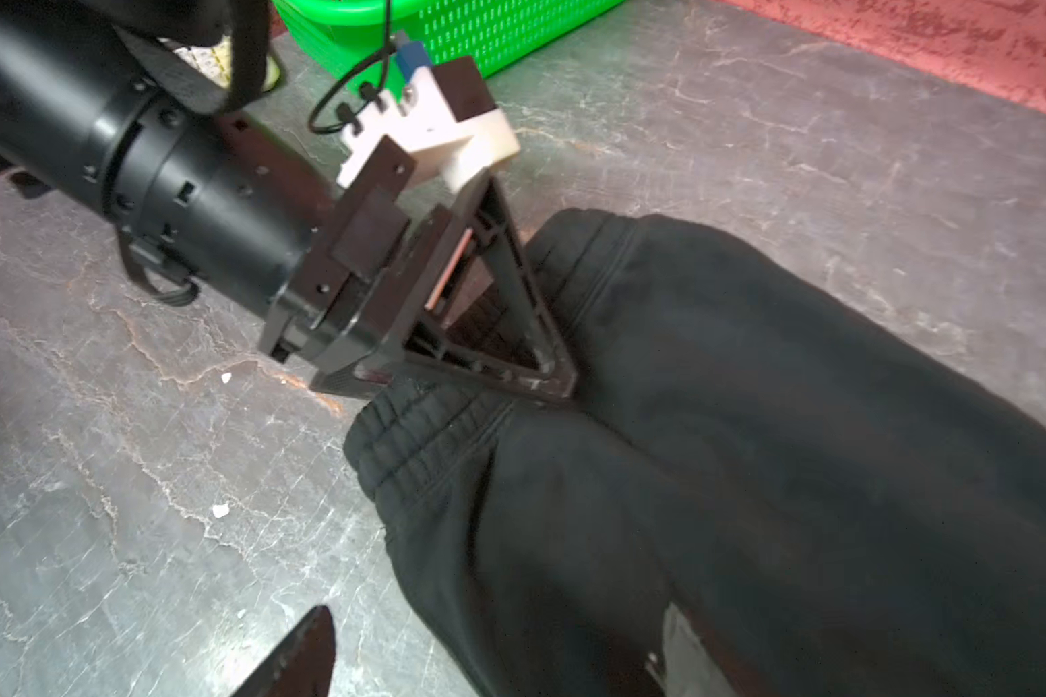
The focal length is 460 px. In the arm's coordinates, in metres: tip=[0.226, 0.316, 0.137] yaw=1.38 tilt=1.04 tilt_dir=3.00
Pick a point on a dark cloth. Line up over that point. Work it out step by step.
Dark cloth: pixel (776, 477)
Going straight down, the gripper lands at: (511, 658)
Gap right in the image ≈ 0.117 m
Gap up in the image ≈ 0.061 m
Image right, in the arm's axes = (cos(yaw), sin(yaw)) = (cos(1.38), sin(1.38)) = (0.190, 0.982)
Image up, in the arm's axes = (-sin(yaw), cos(yaw)) = (-0.982, 0.190)
Move = gap right × image right + gap up × image up = 0.117 × (0.190, 0.982) + 0.061 × (-0.982, 0.190) = (-0.038, 0.126) m
Goal = tip + move = (0.226, 0.316) + (-0.038, 0.126) = (0.188, 0.442) m
Length of the move = √((-0.038)² + 0.126²) = 0.132 m
Already lined up (within 0.02 m)? 0.132 ≥ 0.02, so no
